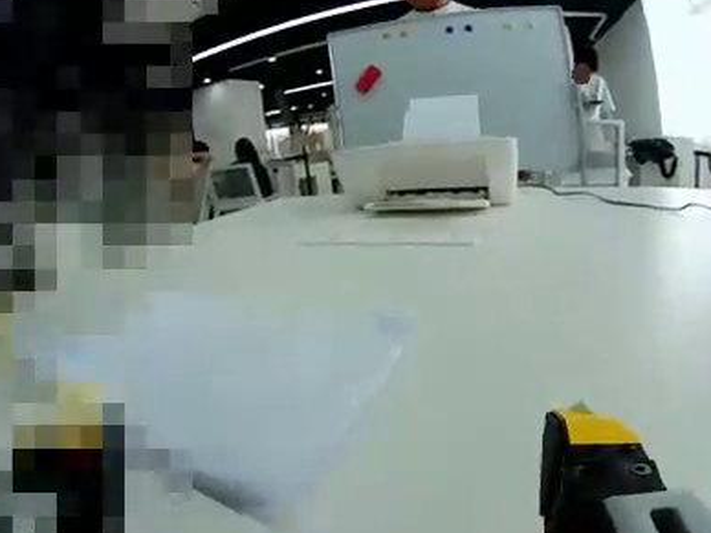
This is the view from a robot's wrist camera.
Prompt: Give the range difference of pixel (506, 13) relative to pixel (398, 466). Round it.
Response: Taking pixel (398, 466) as the reference, pixel (506, 13) is farther away by 87 centimeters.

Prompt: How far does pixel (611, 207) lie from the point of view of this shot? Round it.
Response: The camera is separated from pixel (611, 207) by 66 centimeters.

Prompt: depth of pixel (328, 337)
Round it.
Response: Along the camera's viewing axis, pixel (328, 337) is 31 centimeters out.

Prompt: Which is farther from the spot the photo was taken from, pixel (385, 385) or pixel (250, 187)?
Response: Between pixel (385, 385) and pixel (250, 187), the object deeper in the scene is pixel (250, 187).

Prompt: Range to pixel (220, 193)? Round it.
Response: The distance between the camera and pixel (220, 193) comes out to 310 centimeters.

